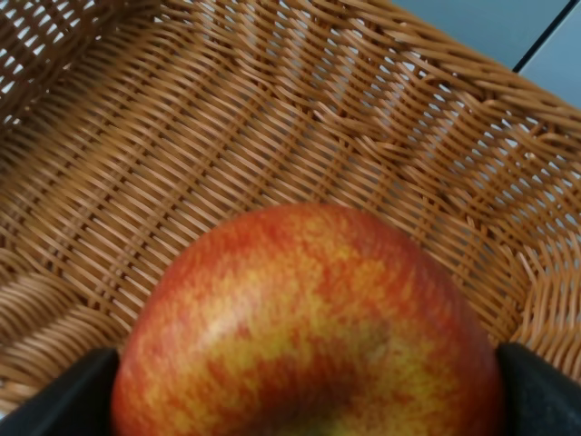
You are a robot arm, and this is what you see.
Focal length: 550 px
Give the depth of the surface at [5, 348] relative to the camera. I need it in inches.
7.2 in
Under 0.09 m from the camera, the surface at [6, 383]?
no
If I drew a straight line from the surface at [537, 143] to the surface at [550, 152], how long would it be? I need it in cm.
0.7 cm
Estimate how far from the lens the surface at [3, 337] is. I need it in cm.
18.7 cm
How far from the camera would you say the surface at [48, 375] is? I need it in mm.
180 mm
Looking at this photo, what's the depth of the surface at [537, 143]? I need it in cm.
24.7 cm
